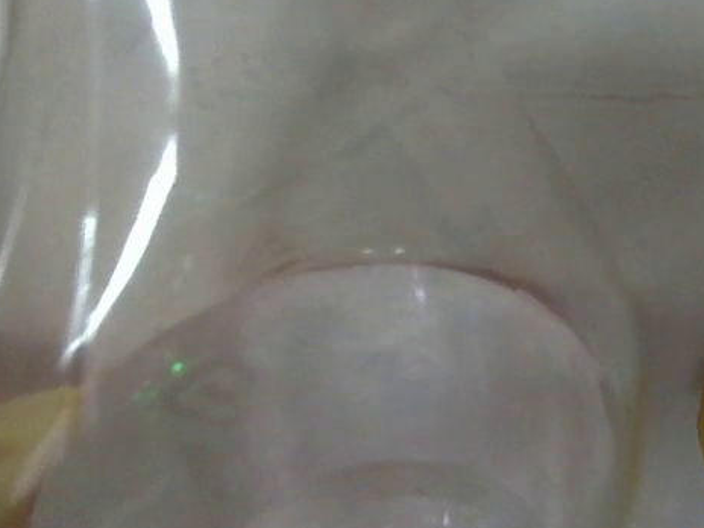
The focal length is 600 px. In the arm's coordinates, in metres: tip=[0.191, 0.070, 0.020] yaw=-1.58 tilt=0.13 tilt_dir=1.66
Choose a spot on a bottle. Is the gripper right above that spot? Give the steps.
Bottle: pixel (293, 299)
Going straight down, the gripper lands at: (435, 398)
Gap right in the image: about -0.023 m
Gap up in the image: about 0.014 m
Image right, in the arm's axes = (cos(yaw), sin(yaw)) = (cos(-1.58), sin(-1.58)) = (-0.009, -1.000)
Image up, in the arm's axes = (-sin(yaw), cos(yaw)) = (1.000, -0.009)
Move = gap right * image right + gap up * image up = -0.023 * (-0.009, -1.000) + 0.014 * (1.000, -0.009) = (0.014, 0.023) m
New position = tip + move = (0.191, 0.070) + (0.014, 0.023) = (0.205, 0.093) m
Length of the move = sqrt(0.014^2 + 0.023^2) = 0.027 m
Lined up (within 0.02 m)? 0.027 >= 0.02, so no
